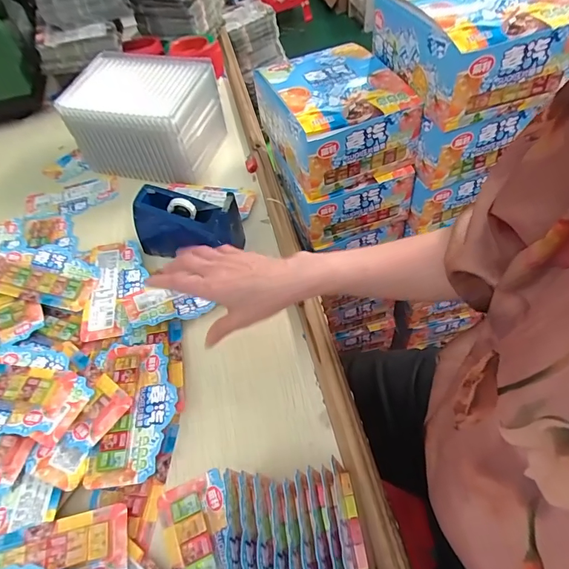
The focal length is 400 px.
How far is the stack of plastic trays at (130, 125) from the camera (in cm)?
65.0
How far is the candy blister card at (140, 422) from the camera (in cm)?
41.0
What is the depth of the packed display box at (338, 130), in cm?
54.7
